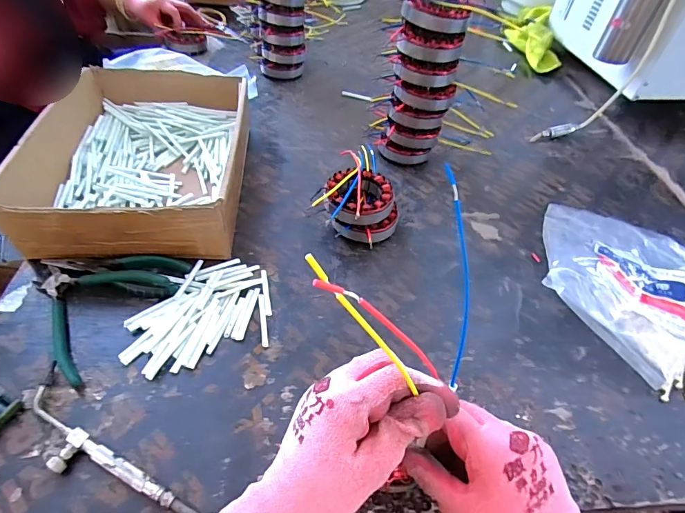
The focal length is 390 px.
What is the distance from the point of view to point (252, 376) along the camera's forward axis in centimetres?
37.7

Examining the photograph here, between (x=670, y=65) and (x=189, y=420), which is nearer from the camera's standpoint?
(x=189, y=420)

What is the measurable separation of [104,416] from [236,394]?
0.378 ft

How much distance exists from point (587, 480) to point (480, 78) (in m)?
0.797

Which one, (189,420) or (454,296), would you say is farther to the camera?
(454,296)

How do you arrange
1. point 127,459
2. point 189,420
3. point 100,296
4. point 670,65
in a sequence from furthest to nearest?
point 670,65 → point 100,296 → point 189,420 → point 127,459

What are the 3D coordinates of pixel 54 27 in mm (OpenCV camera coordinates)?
(-622, -493, 819)

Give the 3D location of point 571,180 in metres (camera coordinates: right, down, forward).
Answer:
(0.370, -0.124, 0.644)

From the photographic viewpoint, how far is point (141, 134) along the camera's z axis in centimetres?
59.8

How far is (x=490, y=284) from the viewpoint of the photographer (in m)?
0.485

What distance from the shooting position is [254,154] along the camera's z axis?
0.619m

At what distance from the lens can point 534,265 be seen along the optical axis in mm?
516

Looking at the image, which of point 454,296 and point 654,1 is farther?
point 654,1

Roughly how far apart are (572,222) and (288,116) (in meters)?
0.494

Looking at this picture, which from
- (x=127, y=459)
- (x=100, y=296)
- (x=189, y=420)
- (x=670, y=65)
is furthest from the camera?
(x=670, y=65)

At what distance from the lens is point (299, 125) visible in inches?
27.17

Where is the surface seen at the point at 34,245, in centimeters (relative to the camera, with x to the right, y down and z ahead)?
(-34.3, -1.2, 42.3)

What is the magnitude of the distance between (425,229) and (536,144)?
0.338m

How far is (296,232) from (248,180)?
0.129 metres

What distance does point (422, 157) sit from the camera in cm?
65.4

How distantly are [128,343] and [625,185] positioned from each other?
747mm

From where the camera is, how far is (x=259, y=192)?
22.14 inches

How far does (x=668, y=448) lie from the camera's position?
0.366 m
